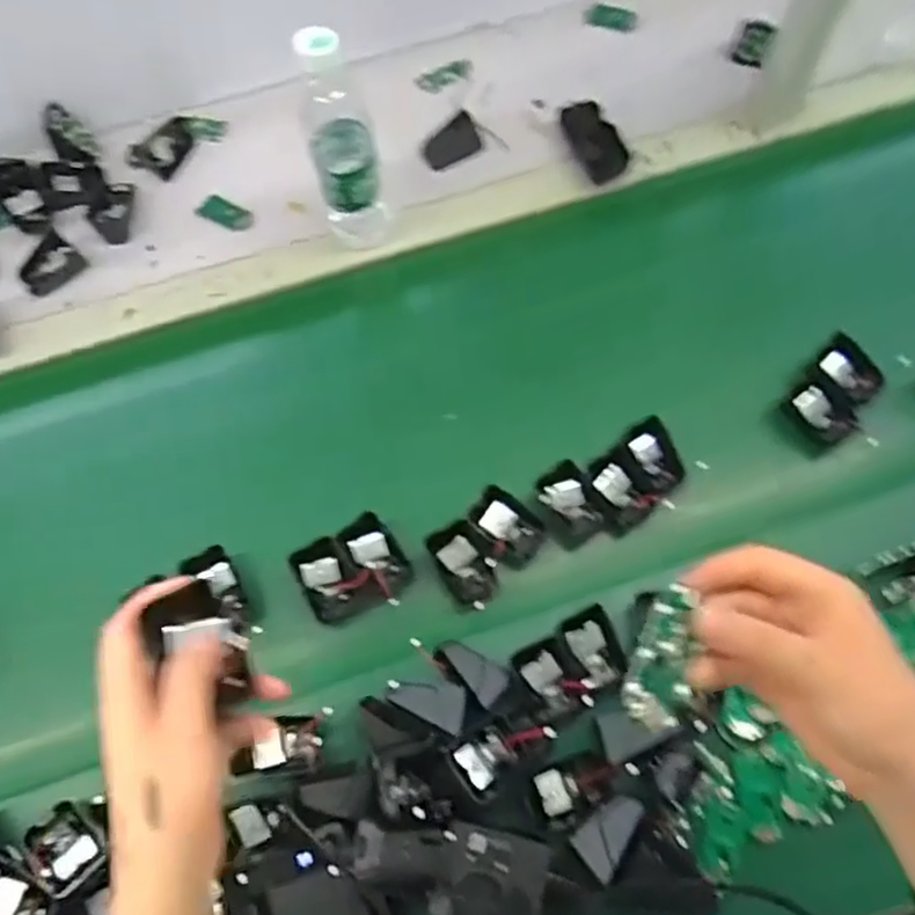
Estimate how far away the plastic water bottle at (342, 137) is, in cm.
69.8
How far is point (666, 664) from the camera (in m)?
0.318
